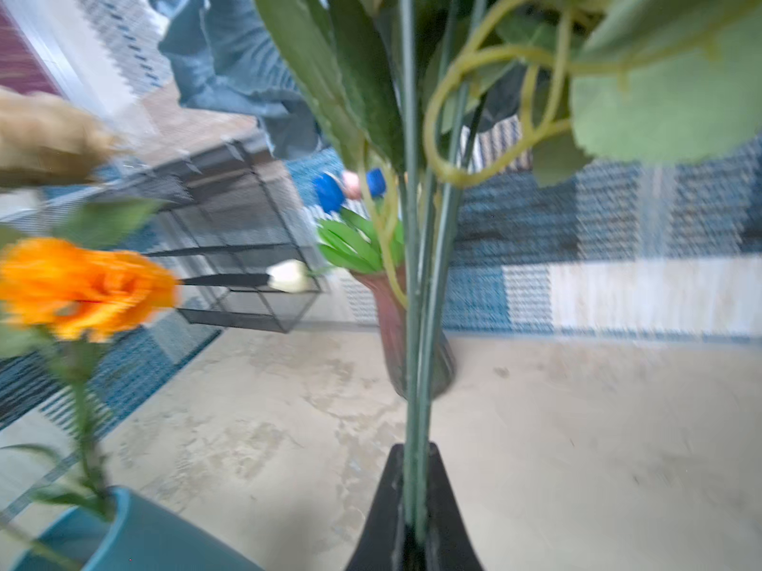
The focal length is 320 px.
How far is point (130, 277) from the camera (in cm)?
17.9
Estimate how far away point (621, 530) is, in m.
0.298
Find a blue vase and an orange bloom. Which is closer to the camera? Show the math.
Blue vase: pixel (149, 541), depth ≈ 20.3 cm
Orange bloom: pixel (64, 287), depth ≈ 15.9 cm
Depths: 15.9 < 20.3
Closer to the camera: orange bloom
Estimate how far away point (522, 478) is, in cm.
35.7
